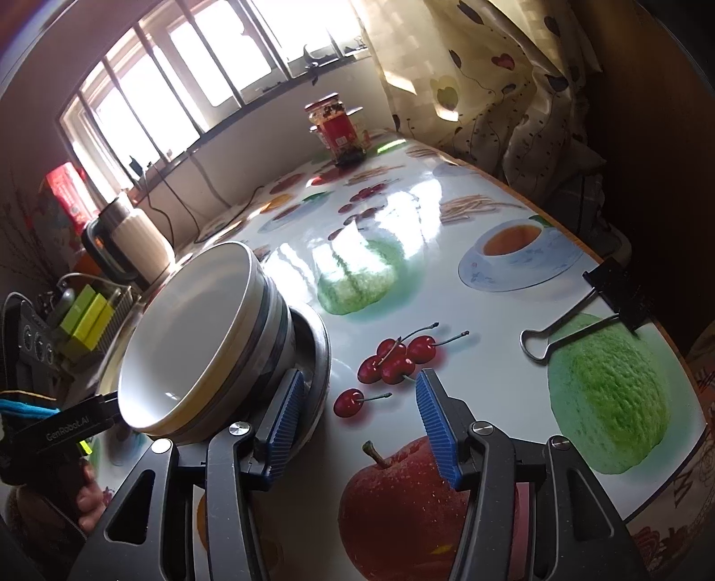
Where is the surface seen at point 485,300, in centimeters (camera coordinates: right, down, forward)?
(7.8, -0.2, 15.5)

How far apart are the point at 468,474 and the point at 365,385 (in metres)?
0.10

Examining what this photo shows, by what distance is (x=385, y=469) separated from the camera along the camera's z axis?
0.11 m

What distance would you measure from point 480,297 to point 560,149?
46.5 centimetres

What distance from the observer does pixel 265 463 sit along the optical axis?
6.7 cm

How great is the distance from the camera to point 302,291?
0.24 metres

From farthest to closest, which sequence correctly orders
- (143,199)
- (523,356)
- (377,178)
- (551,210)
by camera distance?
(143,199), (551,210), (377,178), (523,356)

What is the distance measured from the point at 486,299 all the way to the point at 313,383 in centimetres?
11.2

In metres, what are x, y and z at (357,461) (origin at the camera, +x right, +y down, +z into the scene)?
(0.000, 0.080, 0.123)

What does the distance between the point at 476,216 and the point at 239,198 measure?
0.68m

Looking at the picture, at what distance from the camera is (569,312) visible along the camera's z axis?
12.1 cm

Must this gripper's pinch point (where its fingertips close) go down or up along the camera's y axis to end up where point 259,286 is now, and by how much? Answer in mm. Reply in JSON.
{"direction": "up", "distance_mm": 43}

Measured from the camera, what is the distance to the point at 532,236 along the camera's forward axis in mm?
168

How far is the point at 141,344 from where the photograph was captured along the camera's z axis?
13.8 cm

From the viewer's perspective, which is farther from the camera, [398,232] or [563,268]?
[398,232]

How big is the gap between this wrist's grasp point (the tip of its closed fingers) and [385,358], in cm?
3.4

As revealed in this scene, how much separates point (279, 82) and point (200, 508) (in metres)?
0.82

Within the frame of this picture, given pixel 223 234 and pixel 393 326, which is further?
pixel 223 234

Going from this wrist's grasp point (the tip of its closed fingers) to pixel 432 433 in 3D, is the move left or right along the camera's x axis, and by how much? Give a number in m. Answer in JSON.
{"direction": "right", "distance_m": 0.026}

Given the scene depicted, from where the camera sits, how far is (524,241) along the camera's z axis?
0.17 meters

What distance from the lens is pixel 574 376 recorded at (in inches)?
3.91

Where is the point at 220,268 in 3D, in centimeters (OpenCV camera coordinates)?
(-8.2, -2.1, 15.1)

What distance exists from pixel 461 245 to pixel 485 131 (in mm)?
400

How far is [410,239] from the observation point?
224 mm

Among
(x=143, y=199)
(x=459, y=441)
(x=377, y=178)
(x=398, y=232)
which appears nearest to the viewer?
(x=459, y=441)

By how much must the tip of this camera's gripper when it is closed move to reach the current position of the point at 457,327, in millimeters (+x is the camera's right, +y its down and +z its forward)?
(57, -22, 22)

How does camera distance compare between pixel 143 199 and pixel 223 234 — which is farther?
pixel 143 199
